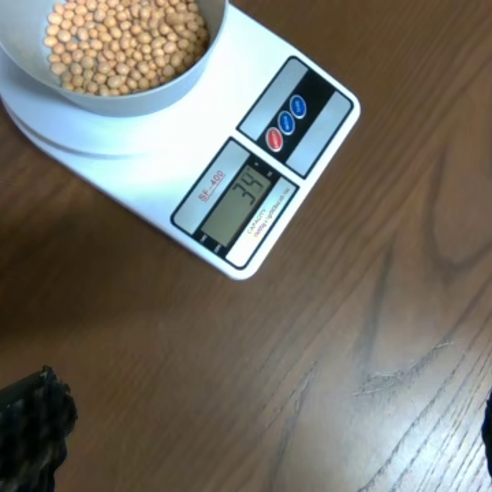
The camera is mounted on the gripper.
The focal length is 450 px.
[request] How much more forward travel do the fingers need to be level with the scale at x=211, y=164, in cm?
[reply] about 20.1 centimetres
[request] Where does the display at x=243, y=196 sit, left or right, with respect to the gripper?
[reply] left
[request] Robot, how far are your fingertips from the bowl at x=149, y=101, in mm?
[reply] about 185 millimetres
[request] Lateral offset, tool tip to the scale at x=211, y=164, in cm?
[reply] left: 4.4 centimetres
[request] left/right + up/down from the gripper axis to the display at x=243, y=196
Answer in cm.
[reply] left: 2.4 centimetres; down: 2.3 centimetres
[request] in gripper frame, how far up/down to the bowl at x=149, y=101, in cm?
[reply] up: 3.9 centimetres
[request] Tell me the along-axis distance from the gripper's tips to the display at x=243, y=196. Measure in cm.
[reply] about 19.5 centimetres
